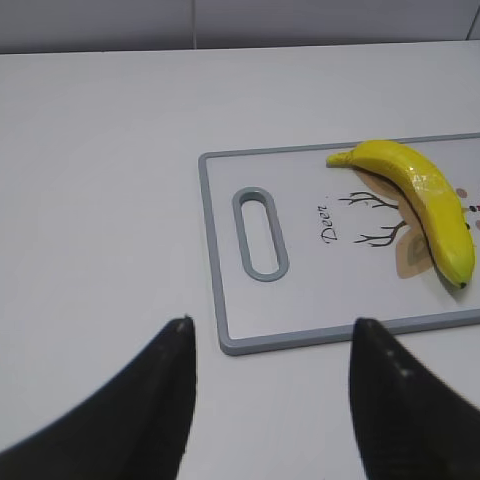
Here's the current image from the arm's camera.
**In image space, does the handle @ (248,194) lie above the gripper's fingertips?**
Yes.

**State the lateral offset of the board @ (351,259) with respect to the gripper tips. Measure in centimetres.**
Approximately 7.3 centimetres to the right.

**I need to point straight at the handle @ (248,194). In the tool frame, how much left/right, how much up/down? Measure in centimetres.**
You'd move 1.9 centimetres to the left and 6.5 centimetres down.

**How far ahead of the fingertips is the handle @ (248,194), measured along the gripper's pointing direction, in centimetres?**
Around 35.5 centimetres to go.

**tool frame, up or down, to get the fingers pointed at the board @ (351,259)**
In the end effector's frame, the vertical direction toward the board @ (351,259) is down.

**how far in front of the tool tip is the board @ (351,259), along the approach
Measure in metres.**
Close to 0.289 metres.

